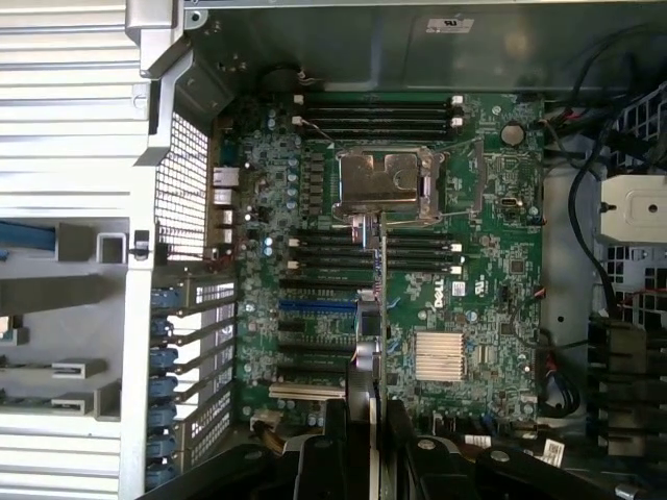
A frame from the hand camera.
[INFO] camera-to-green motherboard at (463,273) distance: 38.2 centimetres
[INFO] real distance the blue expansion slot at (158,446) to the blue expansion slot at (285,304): 16.5 centimetres
